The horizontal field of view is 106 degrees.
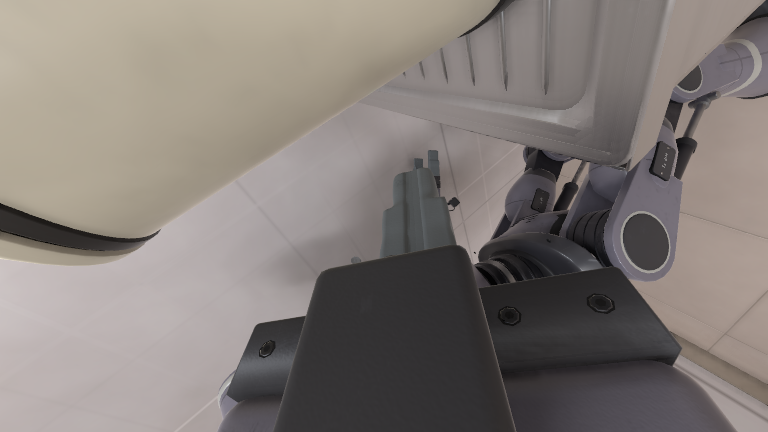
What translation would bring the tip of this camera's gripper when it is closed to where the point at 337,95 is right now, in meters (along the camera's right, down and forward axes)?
(-0.048, -0.064, 0.028)

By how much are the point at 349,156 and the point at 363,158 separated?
47mm

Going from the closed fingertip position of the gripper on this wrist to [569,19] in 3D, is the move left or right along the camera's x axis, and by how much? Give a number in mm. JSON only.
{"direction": "right", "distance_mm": 129}

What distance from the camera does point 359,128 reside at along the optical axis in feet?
2.601

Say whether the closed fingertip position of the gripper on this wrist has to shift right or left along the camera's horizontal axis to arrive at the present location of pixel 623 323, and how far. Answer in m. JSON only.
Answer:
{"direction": "right", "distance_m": 0.027}

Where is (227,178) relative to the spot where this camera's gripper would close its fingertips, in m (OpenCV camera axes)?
(-0.116, -0.011, 0.026)

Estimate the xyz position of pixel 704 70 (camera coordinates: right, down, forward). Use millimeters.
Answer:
(613, -278, 558)

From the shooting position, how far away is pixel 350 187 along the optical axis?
0.856m

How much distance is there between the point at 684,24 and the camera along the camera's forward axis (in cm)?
20.0

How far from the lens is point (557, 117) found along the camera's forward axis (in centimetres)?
28.8

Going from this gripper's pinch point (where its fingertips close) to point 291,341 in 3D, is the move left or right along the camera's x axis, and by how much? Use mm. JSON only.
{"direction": "left", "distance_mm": 42}

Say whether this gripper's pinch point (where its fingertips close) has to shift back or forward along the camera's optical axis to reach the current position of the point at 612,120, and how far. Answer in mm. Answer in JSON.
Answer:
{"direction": "forward", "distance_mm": 90}

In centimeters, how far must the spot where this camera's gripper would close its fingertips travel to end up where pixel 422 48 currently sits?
12.3

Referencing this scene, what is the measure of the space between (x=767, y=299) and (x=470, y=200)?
3.697ft

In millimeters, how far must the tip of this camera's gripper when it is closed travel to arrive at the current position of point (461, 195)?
1060

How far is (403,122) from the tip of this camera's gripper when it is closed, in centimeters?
75.9

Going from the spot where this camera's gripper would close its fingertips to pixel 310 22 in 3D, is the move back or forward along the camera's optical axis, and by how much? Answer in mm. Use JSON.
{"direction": "back", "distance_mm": 23}

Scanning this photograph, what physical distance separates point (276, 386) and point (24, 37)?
0.411ft

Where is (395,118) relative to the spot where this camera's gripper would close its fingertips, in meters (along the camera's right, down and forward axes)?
(0.015, -0.270, 0.688)

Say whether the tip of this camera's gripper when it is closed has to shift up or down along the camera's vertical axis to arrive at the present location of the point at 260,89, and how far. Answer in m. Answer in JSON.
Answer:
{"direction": "up", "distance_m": 0.048}
